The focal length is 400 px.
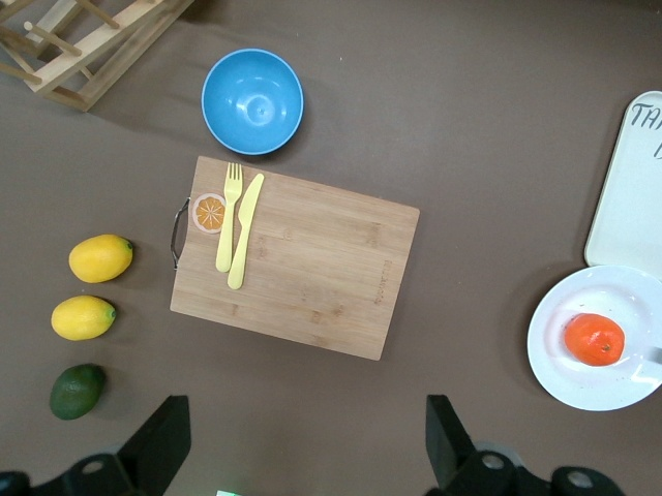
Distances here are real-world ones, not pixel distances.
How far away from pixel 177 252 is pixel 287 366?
24.2 centimetres

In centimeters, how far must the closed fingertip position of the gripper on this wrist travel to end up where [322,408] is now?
50.4

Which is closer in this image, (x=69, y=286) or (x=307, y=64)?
(x=307, y=64)

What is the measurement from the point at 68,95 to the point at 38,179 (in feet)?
0.464

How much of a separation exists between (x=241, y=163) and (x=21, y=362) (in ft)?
1.565

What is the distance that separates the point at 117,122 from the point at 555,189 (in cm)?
64.8

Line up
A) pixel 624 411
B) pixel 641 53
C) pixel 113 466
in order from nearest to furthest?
pixel 113 466 → pixel 641 53 → pixel 624 411

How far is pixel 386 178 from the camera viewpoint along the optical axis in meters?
0.583

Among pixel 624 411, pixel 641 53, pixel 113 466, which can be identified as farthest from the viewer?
pixel 624 411

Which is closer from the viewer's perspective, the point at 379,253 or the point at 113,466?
the point at 113,466

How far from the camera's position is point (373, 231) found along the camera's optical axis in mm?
579

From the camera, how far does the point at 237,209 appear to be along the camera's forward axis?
22.74 inches

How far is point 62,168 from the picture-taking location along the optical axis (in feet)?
1.939

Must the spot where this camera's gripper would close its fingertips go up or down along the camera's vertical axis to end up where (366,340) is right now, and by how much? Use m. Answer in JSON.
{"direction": "down", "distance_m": 0.070}

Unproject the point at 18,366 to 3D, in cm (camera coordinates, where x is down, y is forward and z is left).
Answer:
(18.2, 63.4, 50.5)

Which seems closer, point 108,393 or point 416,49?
point 416,49

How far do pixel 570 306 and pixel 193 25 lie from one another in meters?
0.685

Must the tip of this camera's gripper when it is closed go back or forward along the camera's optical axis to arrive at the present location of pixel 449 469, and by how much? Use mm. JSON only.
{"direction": "back", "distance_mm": 47}

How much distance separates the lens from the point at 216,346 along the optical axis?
0.623 meters

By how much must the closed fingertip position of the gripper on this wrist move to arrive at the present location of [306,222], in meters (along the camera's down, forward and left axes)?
(-0.105, 0.415, 0.029)

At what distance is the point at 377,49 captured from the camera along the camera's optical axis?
0.559 metres

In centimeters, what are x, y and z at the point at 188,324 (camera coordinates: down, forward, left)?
(11.2, 62.0, 22.5)

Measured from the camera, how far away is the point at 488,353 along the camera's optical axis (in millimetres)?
618

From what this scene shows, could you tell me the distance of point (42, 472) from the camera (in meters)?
0.658

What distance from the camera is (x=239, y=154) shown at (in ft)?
1.914

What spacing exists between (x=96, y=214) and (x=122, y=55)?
0.758ft

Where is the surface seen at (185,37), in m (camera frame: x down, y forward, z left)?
(-0.304, 0.562, 0.210)
